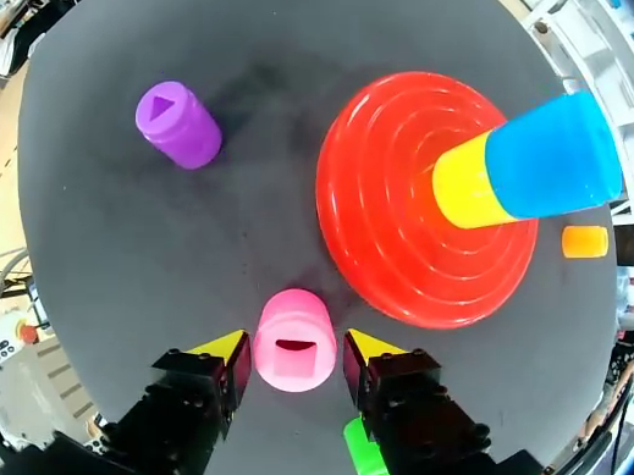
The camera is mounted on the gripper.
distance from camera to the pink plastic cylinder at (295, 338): 9.5 centimetres
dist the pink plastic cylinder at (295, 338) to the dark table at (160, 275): 10.3 centimetres
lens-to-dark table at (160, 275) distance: 14.2 centimetres
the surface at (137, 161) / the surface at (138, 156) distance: 0.4 centimetres
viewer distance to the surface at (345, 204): 12.9 centimetres
